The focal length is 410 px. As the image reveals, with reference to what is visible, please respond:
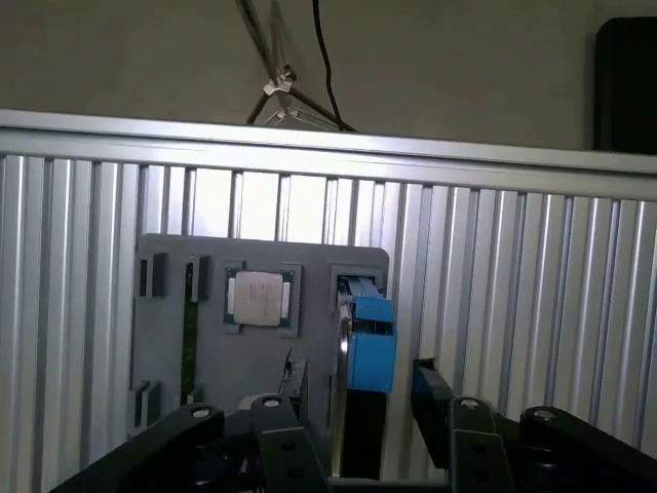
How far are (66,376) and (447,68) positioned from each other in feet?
3.777

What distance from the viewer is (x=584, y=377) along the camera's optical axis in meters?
0.346

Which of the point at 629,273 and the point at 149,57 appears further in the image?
the point at 149,57

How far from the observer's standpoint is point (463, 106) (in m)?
1.134

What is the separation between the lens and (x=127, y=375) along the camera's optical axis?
1.120ft

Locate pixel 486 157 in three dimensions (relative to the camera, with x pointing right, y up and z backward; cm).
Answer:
(13.2, 7.9, -33.7)

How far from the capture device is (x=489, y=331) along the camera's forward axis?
1.132 ft

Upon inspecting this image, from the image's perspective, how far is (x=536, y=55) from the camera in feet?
3.736

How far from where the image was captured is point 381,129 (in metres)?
1.133

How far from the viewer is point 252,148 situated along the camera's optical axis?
13.30 inches

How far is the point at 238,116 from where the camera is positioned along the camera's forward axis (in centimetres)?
113.1

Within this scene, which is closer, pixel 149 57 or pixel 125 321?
pixel 125 321

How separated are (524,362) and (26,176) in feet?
1.472

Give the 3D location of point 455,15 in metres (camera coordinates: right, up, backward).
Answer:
(0.359, 0.666, -1.134)

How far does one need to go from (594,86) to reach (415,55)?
508 millimetres

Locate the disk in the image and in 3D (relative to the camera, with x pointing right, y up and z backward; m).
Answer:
(370, 349), at (0.019, -0.044, -0.185)

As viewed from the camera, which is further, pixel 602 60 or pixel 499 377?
pixel 602 60

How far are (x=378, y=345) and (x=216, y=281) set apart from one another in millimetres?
185
